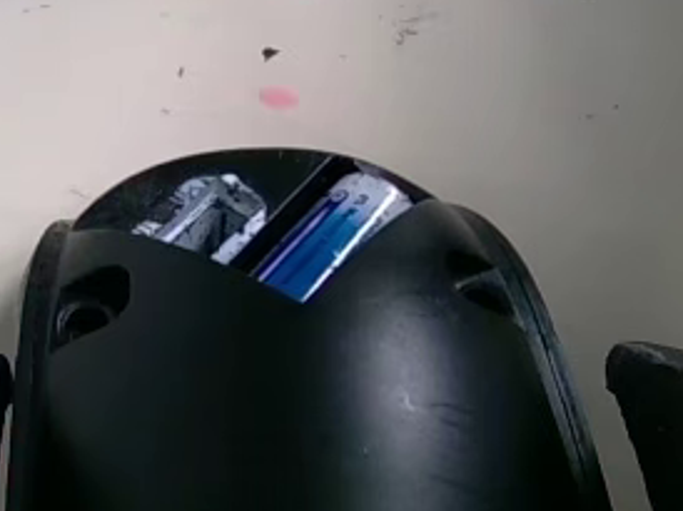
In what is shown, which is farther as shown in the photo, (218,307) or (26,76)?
(26,76)

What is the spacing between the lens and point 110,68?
16.1 centimetres

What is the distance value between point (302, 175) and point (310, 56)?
0.160 ft

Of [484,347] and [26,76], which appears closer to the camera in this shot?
[484,347]

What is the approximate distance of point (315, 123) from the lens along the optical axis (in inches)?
6.23

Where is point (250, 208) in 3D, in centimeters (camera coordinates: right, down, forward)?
(-1.1, -0.6, 12.1)

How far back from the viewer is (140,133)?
153 millimetres

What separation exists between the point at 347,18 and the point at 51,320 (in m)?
0.092

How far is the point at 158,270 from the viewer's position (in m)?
0.112

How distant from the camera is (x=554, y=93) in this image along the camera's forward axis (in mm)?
169

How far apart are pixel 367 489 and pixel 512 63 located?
99 millimetres

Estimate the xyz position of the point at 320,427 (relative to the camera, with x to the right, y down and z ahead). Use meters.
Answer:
(-0.002, 0.017, 0.099)

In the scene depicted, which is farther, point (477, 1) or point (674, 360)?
point (477, 1)

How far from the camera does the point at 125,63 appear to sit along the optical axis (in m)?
0.162

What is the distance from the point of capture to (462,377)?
10.8cm

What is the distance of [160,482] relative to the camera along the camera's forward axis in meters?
0.093
